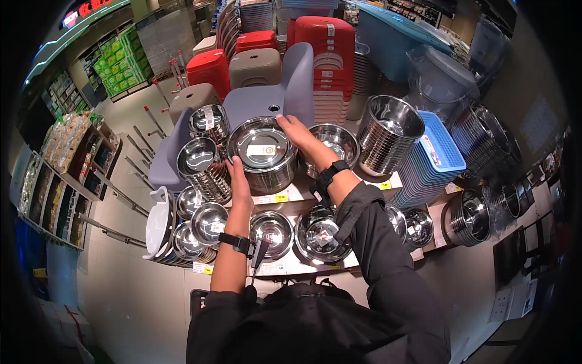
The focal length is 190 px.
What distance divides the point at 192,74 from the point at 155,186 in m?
0.76

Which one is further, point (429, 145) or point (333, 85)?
point (333, 85)

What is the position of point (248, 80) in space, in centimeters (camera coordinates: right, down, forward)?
(-21.6, -49.8, 82.8)

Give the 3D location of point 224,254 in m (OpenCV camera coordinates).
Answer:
(-0.142, 0.160, 0.355)

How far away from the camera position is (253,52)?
83.3 cm

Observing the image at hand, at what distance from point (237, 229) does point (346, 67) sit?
2.803 ft

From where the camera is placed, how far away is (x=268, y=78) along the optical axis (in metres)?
0.82

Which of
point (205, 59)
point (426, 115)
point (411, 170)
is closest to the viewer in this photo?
point (411, 170)

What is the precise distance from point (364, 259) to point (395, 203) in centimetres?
49.4

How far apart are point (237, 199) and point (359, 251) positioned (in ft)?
0.89

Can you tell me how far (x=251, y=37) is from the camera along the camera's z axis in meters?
0.95

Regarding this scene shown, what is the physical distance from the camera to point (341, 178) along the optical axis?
1.172 feet

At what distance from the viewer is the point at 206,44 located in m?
1.06

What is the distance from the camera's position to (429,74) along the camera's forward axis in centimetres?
52.1

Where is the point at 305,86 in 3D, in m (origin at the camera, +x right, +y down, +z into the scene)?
(0.041, -0.274, 0.497)

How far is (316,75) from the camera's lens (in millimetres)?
803

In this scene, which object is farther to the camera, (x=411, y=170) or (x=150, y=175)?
(x=150, y=175)

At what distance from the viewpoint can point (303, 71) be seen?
467mm

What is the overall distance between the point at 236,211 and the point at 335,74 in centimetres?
79.8

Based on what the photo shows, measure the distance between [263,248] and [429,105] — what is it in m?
0.83

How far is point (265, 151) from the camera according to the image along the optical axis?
502 mm

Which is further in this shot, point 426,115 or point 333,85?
point 333,85

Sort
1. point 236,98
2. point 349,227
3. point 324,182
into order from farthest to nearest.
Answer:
point 236,98
point 324,182
point 349,227
